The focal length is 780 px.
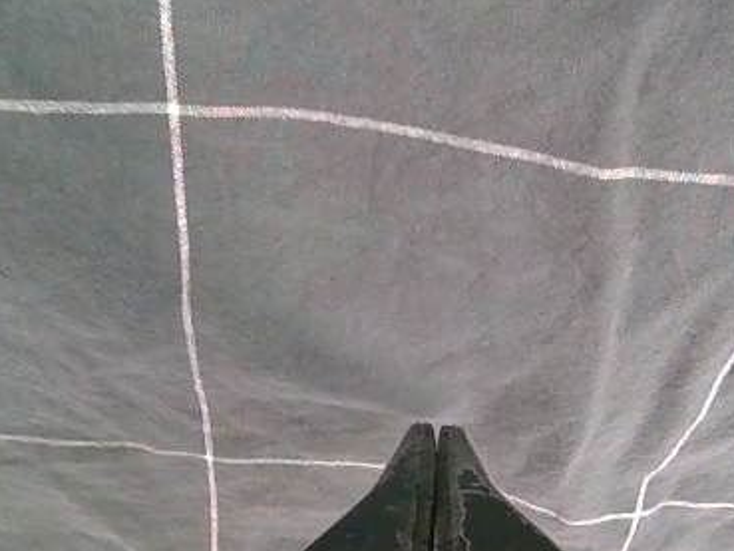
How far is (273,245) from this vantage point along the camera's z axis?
0.417 feet

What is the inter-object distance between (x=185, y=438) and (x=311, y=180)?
0.072 metres

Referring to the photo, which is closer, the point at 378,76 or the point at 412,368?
the point at 378,76

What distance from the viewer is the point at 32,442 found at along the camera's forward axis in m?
0.166

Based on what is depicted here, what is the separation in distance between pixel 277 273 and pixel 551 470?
0.074 meters

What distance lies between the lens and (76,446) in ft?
0.546

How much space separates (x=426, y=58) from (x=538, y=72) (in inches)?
0.59

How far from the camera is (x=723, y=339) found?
13.5 cm

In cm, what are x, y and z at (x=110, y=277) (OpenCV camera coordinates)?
(-4.2, 0.1, 13.3)

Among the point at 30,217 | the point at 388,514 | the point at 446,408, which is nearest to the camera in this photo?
the point at 388,514

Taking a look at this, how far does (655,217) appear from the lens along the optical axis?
0.119 meters

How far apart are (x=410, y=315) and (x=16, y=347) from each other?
2.82 inches

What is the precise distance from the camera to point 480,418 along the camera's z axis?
0.152m

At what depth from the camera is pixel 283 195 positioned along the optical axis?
12.1 cm

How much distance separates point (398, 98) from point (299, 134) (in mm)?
15

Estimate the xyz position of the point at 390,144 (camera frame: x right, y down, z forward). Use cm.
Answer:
(0.4, -1.9, 11.4)

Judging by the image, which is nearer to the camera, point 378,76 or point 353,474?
point 378,76

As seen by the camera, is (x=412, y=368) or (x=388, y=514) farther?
(x=412, y=368)

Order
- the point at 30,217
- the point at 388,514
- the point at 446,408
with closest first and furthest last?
the point at 388,514, the point at 30,217, the point at 446,408

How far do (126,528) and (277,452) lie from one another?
0.051m

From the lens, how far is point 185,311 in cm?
13.8

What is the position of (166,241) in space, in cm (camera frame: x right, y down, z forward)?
(-3.2, -0.5, 12.8)

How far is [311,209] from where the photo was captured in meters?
0.122
